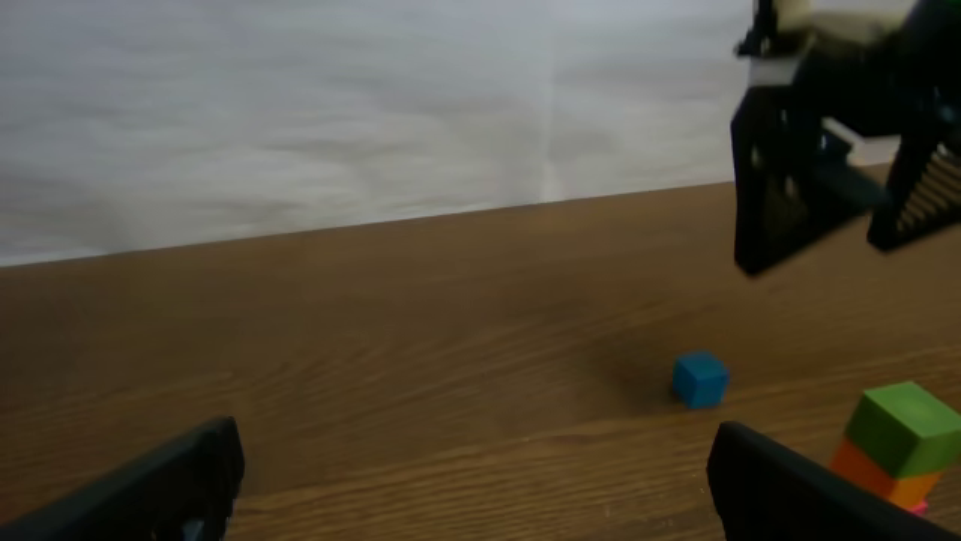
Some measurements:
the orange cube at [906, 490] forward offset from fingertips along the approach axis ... 9.1 centimetres
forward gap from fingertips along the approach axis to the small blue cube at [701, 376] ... 20.3 centimetres
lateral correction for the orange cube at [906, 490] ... right 18.9 centimetres
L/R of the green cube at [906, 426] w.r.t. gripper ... right
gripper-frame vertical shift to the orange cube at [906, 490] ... down 10.9 centimetres
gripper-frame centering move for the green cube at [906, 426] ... right 17.8 centimetres, down 7.5 centimetres
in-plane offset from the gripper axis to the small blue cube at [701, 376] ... right 14.6 centimetres, down 13.8 centimetres
